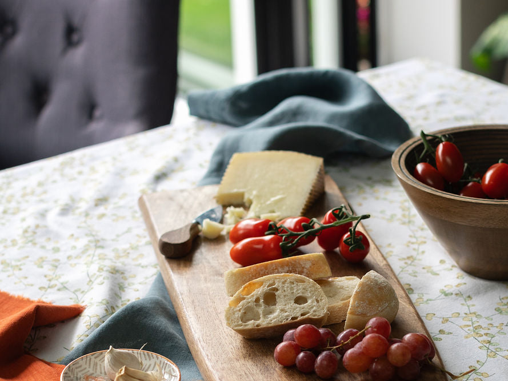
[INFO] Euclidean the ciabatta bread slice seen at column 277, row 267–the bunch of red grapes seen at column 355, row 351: 149 mm
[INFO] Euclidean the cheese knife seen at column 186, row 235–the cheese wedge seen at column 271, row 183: 140 mm
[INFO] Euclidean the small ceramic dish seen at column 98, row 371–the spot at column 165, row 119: 759 mm
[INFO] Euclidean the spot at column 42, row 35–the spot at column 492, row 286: 884 mm
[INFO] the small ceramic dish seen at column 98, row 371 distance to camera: 873 mm
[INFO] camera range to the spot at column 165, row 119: 1553 mm
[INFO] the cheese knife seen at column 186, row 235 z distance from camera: 1052 mm
